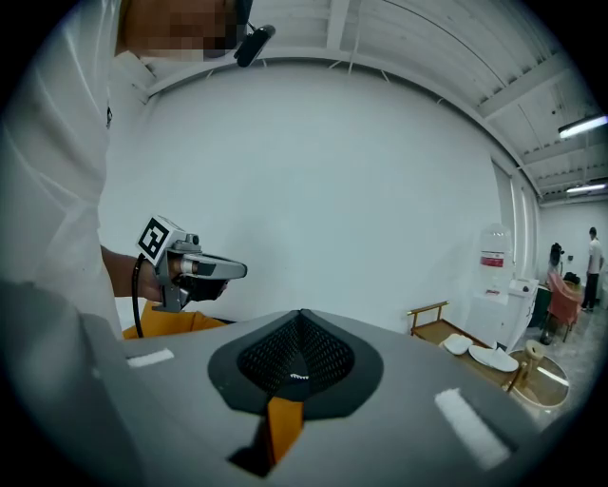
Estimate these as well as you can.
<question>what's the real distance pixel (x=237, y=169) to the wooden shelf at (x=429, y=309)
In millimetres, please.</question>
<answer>~1564 mm</answer>
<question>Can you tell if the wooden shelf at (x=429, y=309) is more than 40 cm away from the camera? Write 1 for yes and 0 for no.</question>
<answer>1</answer>
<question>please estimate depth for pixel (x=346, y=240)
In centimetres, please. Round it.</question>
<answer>~82 cm</answer>
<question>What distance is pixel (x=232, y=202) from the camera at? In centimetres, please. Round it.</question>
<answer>~81 cm</answer>
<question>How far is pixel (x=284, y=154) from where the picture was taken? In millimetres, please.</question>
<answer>~811 mm</answer>
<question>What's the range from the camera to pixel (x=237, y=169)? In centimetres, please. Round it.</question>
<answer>~81 cm</answer>
